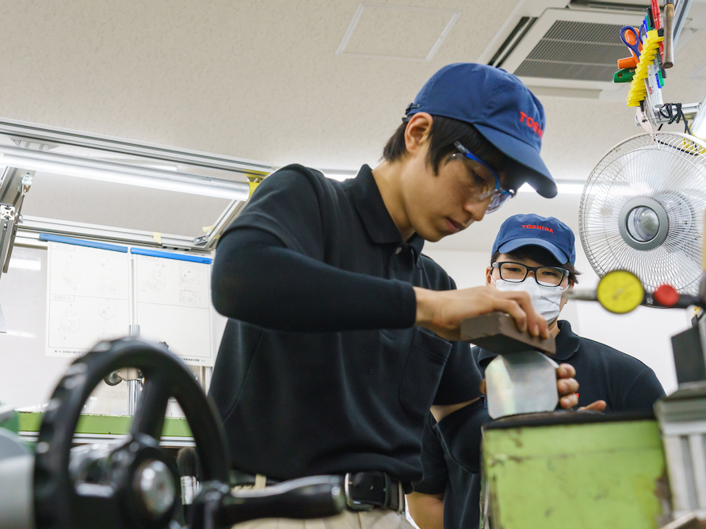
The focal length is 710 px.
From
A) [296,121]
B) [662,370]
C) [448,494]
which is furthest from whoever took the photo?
[662,370]

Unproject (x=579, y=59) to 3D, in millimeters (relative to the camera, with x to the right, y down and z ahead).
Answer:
(1125, -1017, 3505)

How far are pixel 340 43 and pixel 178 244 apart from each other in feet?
4.48

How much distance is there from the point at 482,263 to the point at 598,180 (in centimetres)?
423

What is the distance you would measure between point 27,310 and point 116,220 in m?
0.94

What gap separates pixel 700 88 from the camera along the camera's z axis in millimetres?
3925

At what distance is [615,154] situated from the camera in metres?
2.01

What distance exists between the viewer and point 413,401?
1273mm

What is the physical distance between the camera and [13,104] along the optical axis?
3792 millimetres

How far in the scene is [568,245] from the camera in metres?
2.16

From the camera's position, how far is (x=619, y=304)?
0.90m

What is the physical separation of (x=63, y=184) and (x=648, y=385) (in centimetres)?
376

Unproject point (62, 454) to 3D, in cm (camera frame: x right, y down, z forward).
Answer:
(-20, 13, 49)

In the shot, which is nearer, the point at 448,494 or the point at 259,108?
the point at 448,494

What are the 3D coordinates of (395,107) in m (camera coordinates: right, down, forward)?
(0.24, -0.89, 4.00)

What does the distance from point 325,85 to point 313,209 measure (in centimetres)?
269

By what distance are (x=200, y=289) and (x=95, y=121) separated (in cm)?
114

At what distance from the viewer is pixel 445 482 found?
2.19 metres

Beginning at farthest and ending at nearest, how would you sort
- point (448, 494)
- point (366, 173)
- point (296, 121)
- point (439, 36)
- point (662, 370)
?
point (662, 370)
point (296, 121)
point (439, 36)
point (448, 494)
point (366, 173)

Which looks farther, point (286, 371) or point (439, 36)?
point (439, 36)

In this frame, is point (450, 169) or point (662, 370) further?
point (662, 370)

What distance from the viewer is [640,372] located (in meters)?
2.02

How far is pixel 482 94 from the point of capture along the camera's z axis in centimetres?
124
